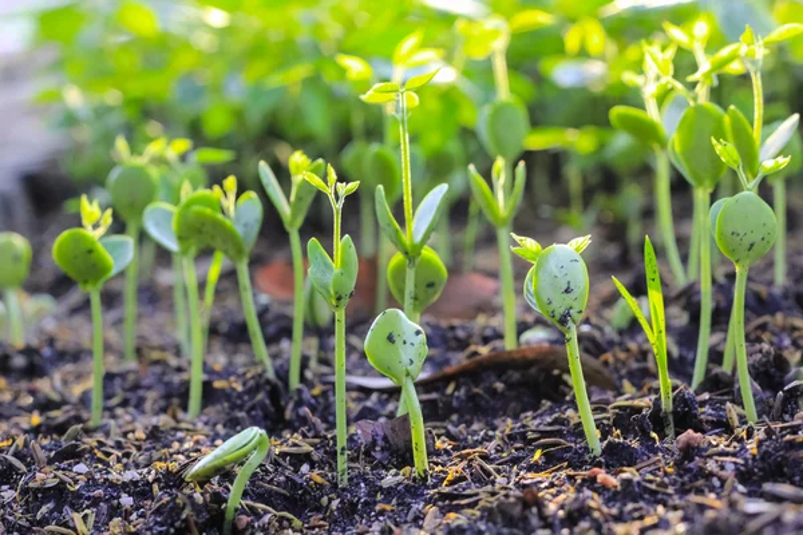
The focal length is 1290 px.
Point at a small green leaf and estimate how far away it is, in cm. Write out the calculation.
Location: (396, 347)
Edges: (383, 312), (414, 380)
Size in pixels = sqrt((414 - 383)**2 + (380 - 312)**2) = 75 px
Actual size ~ 2.4 cm
Distance = focal length * actual size / size in pixels = 1290 * 2.4 / 75 = 41.3 cm
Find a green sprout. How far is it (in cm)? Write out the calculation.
Location: (336, 294)
Edges: (331, 166), (344, 484)
Size in pixels = sqrt((344 - 331)**2 + (484 - 166)**2) = 318 px
Actual size ~ 10.3 cm
Distance = focal length * actual size / size in pixels = 1290 * 10.3 / 318 = 41.8 cm
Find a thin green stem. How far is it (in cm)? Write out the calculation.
Location: (703, 284)
Edges: (697, 385), (703, 190)
Size in pixels = sqrt((703 - 697)**2 + (385 - 190)**2) = 195 px
Actual size ~ 7.3 cm
Distance = focal length * actual size / size in pixels = 1290 * 7.3 / 195 = 48.3 cm
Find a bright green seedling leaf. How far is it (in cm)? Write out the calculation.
Location: (699, 145)
Edges: (697, 186), (700, 104)
Size in pixels = sqrt((700 - 697)**2 + (186 - 104)**2) = 82 px
Actual size ~ 3.0 cm
Distance = focal length * actual size / size in pixels = 1290 * 3.0 / 82 = 47.2 cm
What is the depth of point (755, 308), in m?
0.560
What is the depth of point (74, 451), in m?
0.482
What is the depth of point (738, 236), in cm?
41.8
